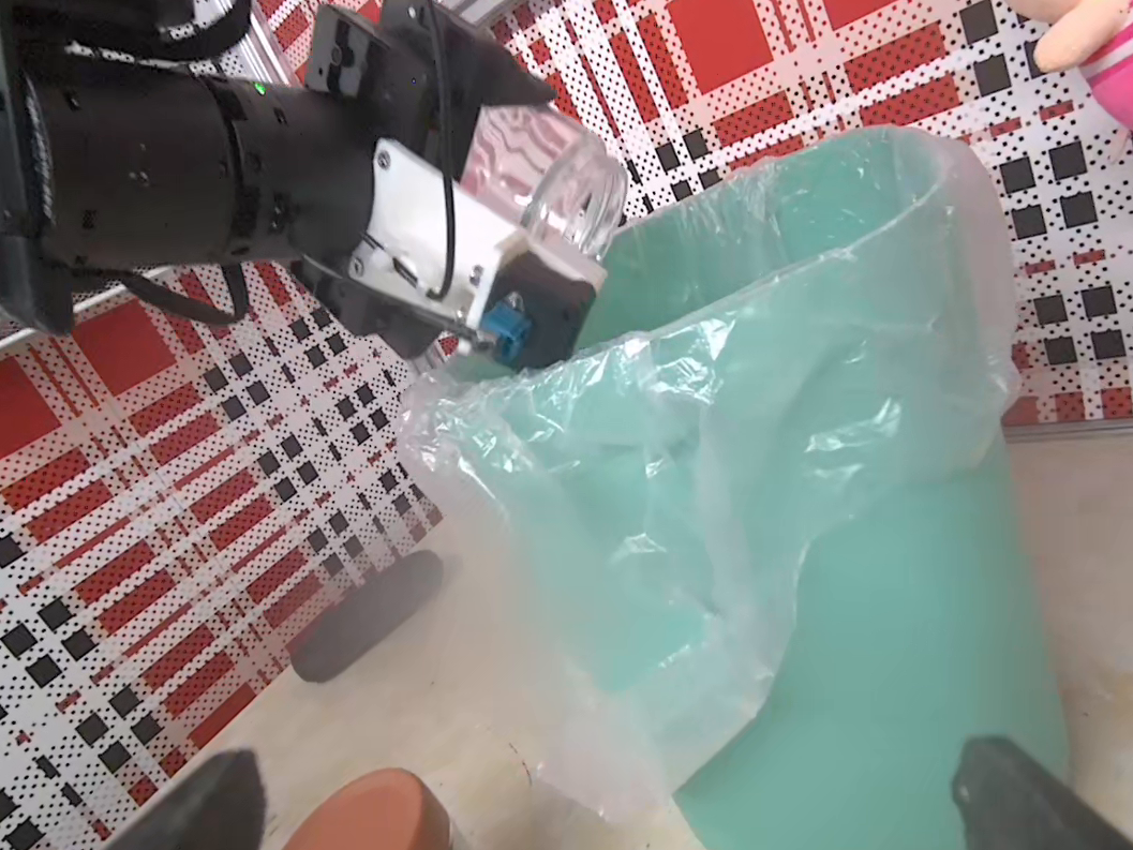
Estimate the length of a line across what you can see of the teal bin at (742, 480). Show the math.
Actual size ≈ 17.0 cm
Opposite edges: (508, 545), (1010, 486)
Size in pixels = √((1010 - 508)² + (545 - 486)²) = 505 px
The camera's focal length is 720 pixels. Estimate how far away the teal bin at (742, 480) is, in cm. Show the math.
Depth = focal length × actual size / size in pixels = 720 × 17.0 / 505 = 24.2 cm
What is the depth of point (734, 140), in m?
0.603
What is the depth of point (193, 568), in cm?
75.0
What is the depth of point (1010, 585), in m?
0.255
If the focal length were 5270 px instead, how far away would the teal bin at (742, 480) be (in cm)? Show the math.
Depth = focal length × actual size / size in pixels = 5270 × 17.0 / 505 = 177.4 cm
